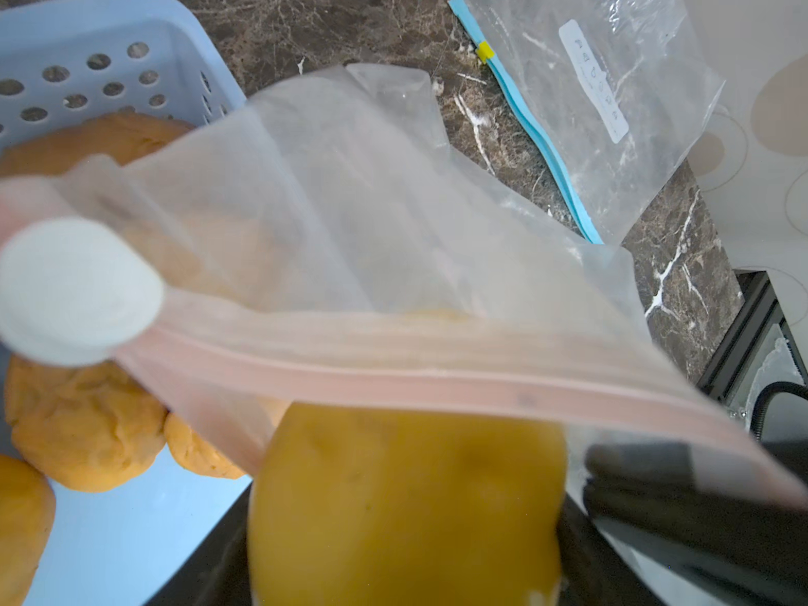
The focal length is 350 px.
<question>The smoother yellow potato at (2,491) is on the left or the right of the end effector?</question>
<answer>Left for the smoother yellow potato at (2,491).</answer>
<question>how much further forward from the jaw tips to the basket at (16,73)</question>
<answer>Roughly 3.1in.</answer>
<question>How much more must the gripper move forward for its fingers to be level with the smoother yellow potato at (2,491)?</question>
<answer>That'd be 0.9in.</answer>
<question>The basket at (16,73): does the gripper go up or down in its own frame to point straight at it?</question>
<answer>Go up.</answer>
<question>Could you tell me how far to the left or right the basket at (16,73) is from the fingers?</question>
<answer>Maybe 5.3in to the left.</answer>
